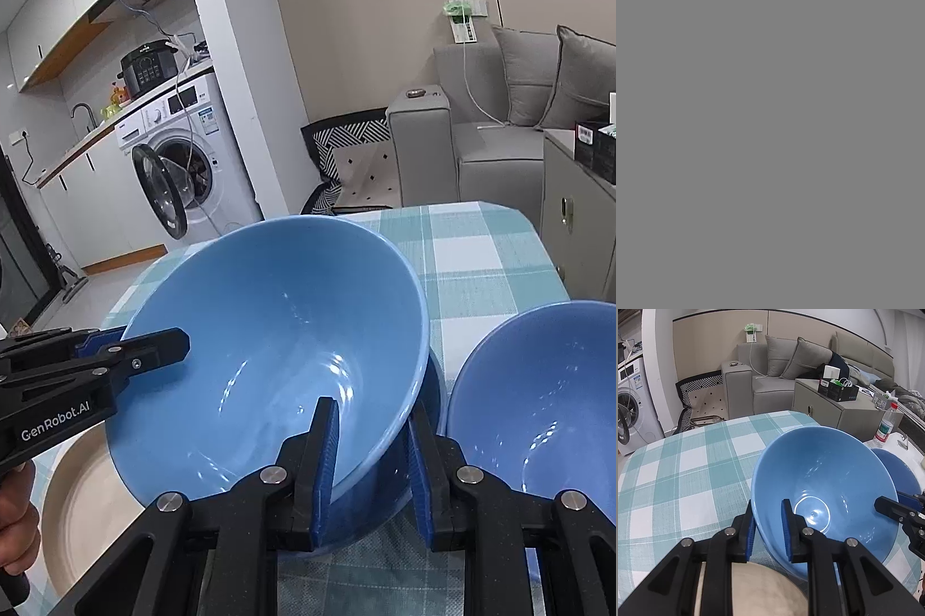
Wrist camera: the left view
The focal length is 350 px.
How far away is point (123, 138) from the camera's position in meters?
1.347

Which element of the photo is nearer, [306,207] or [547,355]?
[547,355]

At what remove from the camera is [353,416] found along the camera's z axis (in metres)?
0.180

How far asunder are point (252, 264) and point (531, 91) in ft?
4.618

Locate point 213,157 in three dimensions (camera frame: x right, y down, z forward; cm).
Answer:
(-42.1, -63.2, 133.4)

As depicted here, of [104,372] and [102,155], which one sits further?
[102,155]

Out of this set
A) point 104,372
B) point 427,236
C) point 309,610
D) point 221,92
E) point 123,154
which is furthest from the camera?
point 123,154

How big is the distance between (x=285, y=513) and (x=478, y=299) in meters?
0.304

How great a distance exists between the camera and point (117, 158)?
1.548 metres

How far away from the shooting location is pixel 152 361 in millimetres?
167

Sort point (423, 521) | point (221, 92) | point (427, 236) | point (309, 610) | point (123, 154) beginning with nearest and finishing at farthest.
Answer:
1. point (423, 521)
2. point (309, 610)
3. point (427, 236)
4. point (221, 92)
5. point (123, 154)

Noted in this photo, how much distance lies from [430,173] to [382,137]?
799mm

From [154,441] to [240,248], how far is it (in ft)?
0.397

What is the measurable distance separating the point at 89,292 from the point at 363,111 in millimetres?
2091

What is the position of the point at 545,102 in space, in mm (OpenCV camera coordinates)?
(872, -834, 924)

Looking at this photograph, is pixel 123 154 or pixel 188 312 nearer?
pixel 188 312

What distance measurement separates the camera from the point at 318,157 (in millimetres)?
1731

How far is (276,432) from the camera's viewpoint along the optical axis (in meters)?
0.195

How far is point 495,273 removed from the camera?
1.088 ft

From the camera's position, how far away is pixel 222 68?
108.9cm

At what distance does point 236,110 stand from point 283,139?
282mm

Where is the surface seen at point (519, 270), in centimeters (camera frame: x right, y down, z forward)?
(22.7, -4.4, 32.3)

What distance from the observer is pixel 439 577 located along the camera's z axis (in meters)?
0.147
